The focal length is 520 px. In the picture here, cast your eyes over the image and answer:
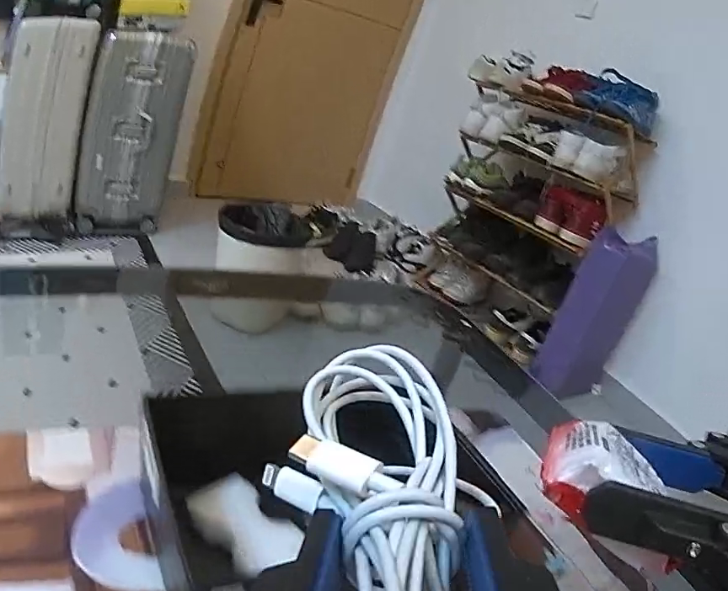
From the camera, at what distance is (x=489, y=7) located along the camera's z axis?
2071mm

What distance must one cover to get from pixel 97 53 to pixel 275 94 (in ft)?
3.30

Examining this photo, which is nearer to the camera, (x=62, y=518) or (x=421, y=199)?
(x=62, y=518)

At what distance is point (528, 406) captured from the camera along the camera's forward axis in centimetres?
53.0

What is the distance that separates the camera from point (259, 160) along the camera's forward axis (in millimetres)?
2470

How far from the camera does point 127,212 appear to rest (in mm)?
1741

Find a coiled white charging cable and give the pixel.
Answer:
(385, 437)

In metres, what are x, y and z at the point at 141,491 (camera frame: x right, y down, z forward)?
(-0.136, 0.110, 0.272)

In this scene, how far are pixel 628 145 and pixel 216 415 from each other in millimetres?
1526

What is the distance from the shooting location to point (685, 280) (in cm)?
141.6

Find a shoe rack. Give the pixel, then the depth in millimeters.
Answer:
(537, 184), 1753 millimeters

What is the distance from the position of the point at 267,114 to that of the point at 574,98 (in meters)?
1.45

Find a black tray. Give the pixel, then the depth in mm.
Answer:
(209, 419), 262 mm

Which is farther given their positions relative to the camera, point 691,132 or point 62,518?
point 691,132

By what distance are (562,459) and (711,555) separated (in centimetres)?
6.0

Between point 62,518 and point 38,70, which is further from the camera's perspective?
point 38,70

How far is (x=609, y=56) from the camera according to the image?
63.44 inches

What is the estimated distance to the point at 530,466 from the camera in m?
0.41

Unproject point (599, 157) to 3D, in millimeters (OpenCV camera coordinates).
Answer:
(692, -444, 1416)

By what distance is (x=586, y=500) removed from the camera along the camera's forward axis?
0.466ft
